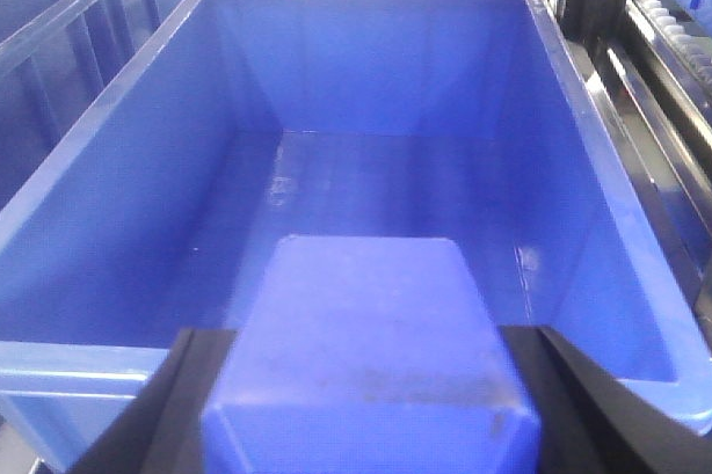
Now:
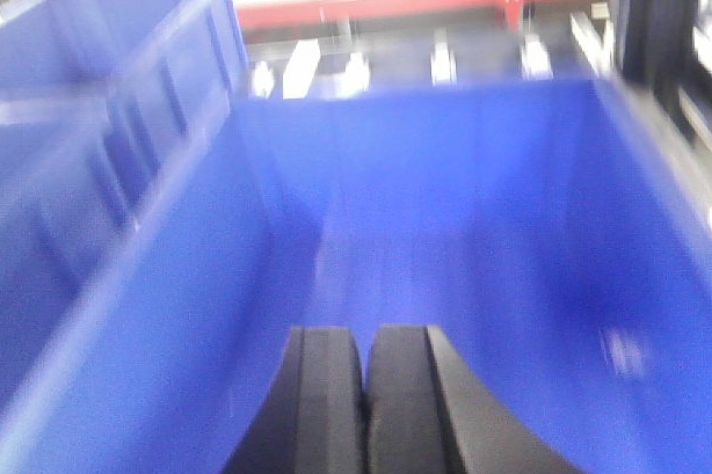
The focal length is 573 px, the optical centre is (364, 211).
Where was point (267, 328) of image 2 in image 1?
[226, 199]
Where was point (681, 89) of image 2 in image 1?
[611, 51]
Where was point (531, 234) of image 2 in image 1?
[464, 147]
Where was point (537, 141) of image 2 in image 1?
[476, 64]
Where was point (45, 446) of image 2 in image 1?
[49, 209]
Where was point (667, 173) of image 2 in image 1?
[566, 72]
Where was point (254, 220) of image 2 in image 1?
[221, 109]
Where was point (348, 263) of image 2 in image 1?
[303, 157]
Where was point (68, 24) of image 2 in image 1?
out of view
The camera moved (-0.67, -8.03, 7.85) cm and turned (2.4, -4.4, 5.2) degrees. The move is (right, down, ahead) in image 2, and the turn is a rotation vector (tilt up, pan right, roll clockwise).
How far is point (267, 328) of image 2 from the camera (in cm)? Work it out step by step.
Same point in image 1: (226, 199)
Lens distortion: small
Corrected for the turn = (226, 199) rotated by (-2.4, 4.4, -5.2) degrees = (272, 233)
Parallax in y = 233 − 328 = -95 px
Pixels from centre = 233 − 211 = 22 px
Depth = (focal length × move down − pixels from centre × move ahead) ÷ parallax = (573 × (-8.03) − 22 × 7.85) ÷ (-95) = (-4601.19 − 172.7) ÷ (-95) = -4773.89 ÷ (-95) = 50.3 cm
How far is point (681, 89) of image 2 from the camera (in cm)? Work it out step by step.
Same point in image 1: (611, 51)
Lens distortion: small
Corrected for the turn = (611, 51) rotated by (-2.4, 4.4, -5.2) degrees = (647, 47)
Parallax in y = 47 − 89 = -42 px
Pixels from centre = 47 − 211 = -164 px
Depth = (focal length × move down − pixels from centre × move ahead) ÷ parallax = (573 × (-8.03) − (-164) × 7.85) ÷ (-42) = (-4601.19 − (-1287.4)) ÷ (-42) = -3313.79 ÷ (-42) = 78.9 cm
